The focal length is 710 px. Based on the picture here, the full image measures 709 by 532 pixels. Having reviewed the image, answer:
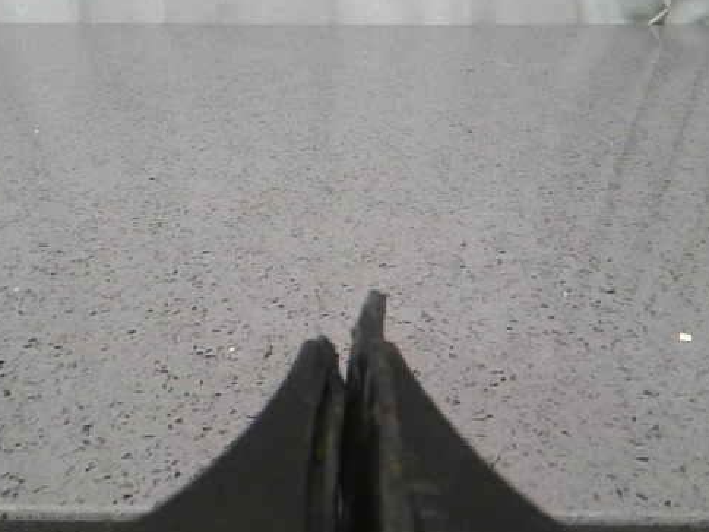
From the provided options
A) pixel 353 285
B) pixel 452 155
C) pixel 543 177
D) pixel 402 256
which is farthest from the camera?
pixel 452 155

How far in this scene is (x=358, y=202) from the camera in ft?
1.181

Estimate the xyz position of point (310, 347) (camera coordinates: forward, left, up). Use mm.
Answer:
(113, 7, -13)

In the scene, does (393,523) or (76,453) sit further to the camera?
(76,453)

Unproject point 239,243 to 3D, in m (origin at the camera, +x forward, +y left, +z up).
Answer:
(0.322, 0.052, 0.010)

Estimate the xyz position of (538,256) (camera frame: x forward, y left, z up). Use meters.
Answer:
(0.310, -0.080, 0.004)

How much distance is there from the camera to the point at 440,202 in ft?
1.180

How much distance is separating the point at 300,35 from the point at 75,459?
22.51 inches

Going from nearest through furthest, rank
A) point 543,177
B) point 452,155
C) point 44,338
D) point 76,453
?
point 76,453, point 44,338, point 543,177, point 452,155

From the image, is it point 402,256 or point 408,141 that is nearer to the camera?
point 402,256

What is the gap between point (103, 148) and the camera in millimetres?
429

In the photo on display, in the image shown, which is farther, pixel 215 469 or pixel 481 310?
pixel 481 310

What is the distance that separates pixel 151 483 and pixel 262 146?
0.264 metres

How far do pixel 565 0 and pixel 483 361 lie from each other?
0.606 m

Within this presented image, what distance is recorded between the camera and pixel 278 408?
3.58 inches

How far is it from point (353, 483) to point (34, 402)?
6.62 inches

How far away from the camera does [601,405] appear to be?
0.228m

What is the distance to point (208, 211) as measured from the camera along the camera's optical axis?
351mm

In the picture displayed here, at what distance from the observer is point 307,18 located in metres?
0.750

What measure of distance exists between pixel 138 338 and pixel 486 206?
0.180 m

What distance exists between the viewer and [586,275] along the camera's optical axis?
0.297 meters

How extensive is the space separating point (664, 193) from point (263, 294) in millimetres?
217

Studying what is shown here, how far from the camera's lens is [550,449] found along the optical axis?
211mm
